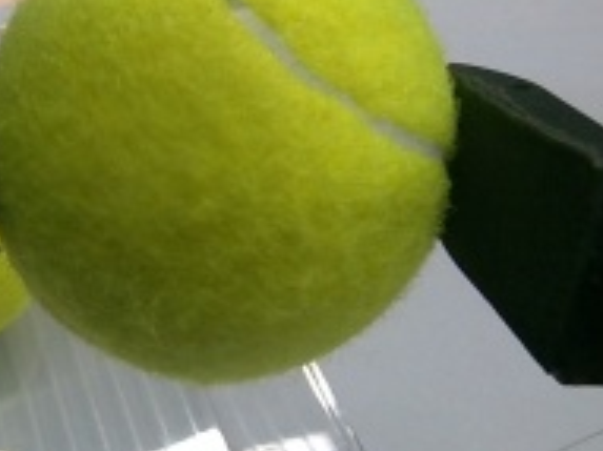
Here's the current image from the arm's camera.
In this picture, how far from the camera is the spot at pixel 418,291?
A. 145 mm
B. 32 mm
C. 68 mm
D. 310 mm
D
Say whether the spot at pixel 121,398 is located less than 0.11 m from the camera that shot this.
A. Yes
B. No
B
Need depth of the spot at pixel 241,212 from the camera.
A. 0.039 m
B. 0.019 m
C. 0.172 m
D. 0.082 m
D
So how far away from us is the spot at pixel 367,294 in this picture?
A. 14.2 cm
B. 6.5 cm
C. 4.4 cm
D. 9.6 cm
D
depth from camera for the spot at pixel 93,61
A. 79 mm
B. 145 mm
A
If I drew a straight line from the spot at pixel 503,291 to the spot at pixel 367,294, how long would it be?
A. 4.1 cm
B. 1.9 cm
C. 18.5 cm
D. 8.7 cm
B
